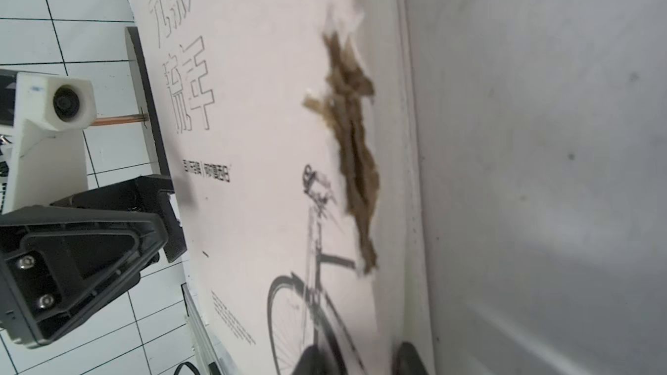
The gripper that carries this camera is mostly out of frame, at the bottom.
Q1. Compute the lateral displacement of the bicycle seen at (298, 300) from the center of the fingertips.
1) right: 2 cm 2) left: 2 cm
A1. 2) left: 2 cm

